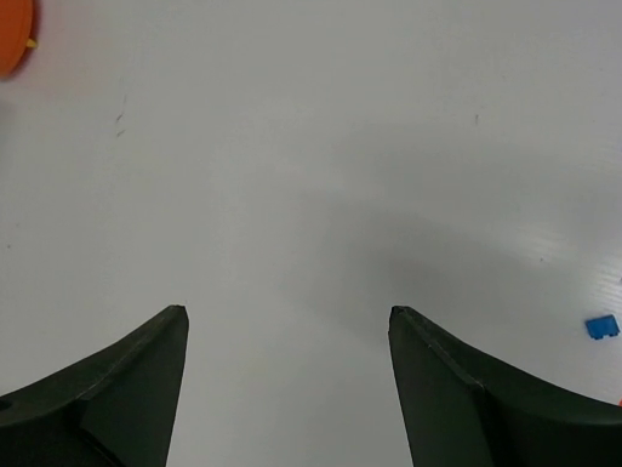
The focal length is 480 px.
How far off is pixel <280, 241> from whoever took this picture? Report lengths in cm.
About 40.2 cm from the camera.
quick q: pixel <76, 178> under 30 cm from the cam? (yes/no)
no
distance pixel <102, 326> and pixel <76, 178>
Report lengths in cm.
Estimated: 17.1 cm.
